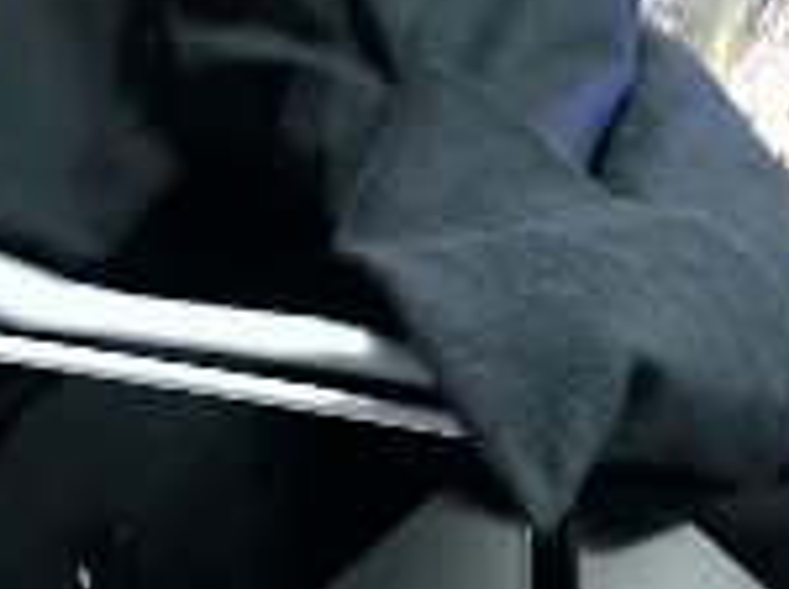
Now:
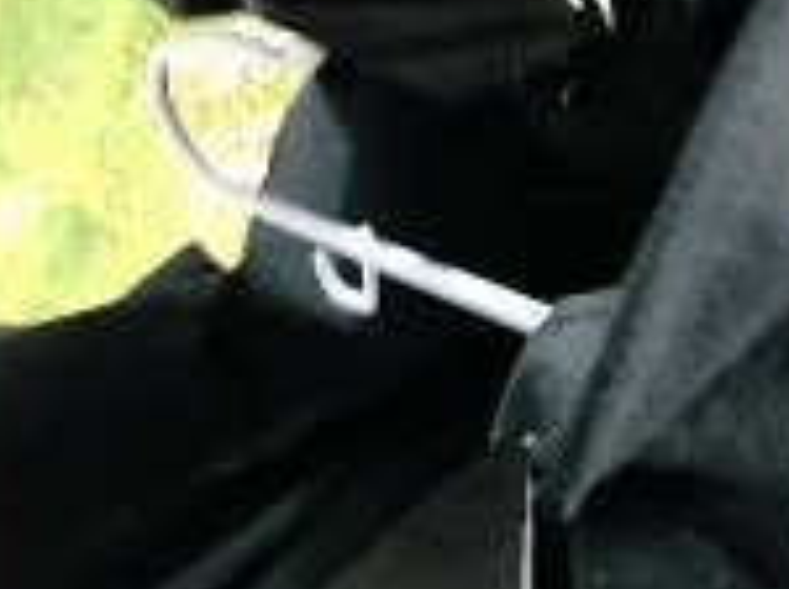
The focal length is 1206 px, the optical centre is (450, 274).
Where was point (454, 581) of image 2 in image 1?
on the gripper
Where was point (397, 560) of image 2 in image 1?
on the gripper
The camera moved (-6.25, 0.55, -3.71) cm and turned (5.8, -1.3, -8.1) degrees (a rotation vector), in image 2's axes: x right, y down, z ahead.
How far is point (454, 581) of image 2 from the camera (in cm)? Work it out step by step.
Same point in image 1: it moves with the camera, so can't triangulate
Depth ≈ 11.6 cm
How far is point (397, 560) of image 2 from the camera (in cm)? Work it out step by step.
Same point in image 1: it moves with the camera, so can't triangulate
Depth ≈ 12.1 cm
